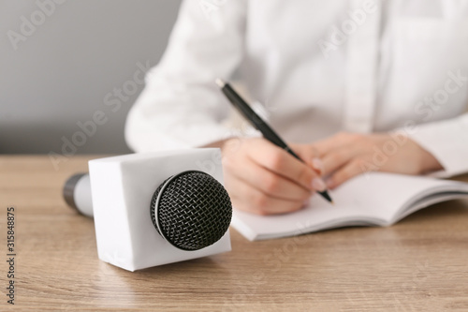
What's the depth of the microphone located at (173, 208) in this frame, in cm? No need to be exact. Format: JSON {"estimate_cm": 52}
What's the range from the camera to the white cube microphone body, in cm? No need to be exact. Format: JSON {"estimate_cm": 53}
quick q: the spot at pixel (265, 40) under 220 cm from the cam? Format: JSON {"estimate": true}
